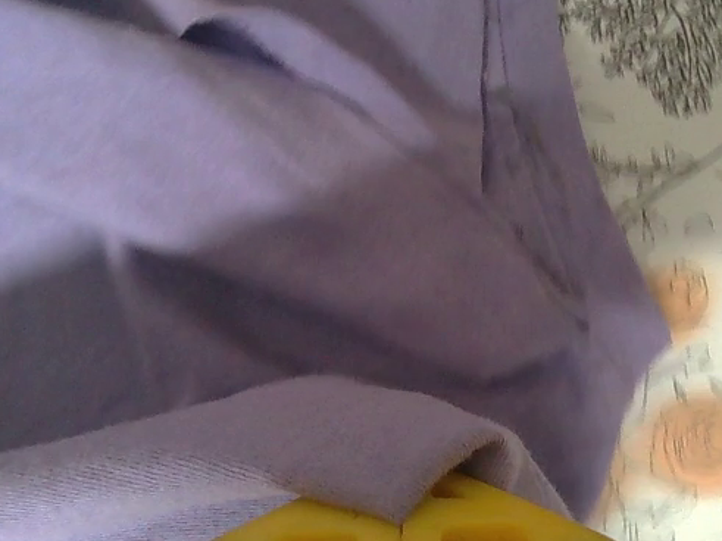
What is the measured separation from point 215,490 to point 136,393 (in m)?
0.088

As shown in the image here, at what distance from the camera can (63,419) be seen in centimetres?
17.2

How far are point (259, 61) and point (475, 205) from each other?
0.213ft

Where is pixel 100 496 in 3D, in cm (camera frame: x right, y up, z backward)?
(-4.3, -3.7, -9.6)

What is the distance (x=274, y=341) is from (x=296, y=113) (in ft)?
0.192

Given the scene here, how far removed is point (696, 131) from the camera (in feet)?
0.457

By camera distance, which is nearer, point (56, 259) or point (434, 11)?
point (434, 11)

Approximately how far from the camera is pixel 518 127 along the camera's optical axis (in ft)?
0.478

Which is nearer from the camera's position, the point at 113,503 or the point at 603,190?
the point at 113,503

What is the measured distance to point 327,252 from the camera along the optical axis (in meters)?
0.143

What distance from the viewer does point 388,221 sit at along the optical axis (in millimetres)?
142

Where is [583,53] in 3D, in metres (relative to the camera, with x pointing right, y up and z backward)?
(0.057, 0.056, -0.143)

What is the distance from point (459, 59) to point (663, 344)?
0.090 m

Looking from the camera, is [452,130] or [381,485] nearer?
[381,485]

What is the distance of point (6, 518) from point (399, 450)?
0.245 ft

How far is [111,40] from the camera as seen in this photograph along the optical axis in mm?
134

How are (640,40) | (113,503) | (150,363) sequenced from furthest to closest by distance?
(150,363)
(640,40)
(113,503)

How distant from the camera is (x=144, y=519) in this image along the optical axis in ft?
0.322

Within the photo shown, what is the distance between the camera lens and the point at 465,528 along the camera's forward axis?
0.070 m

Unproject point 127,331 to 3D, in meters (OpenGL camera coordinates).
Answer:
(-0.066, -0.017, -0.164)

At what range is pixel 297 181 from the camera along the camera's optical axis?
0.459 ft

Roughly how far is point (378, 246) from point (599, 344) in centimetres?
6.1

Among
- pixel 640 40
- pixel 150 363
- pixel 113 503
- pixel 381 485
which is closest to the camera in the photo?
pixel 381 485
